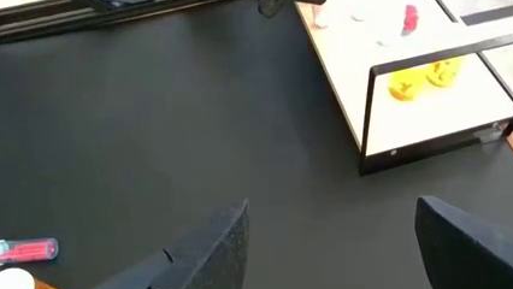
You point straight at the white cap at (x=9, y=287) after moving 28.6 centimetres to the left and 18.9 centimetres down.
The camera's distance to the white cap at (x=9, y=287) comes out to 35.7 centimetres.
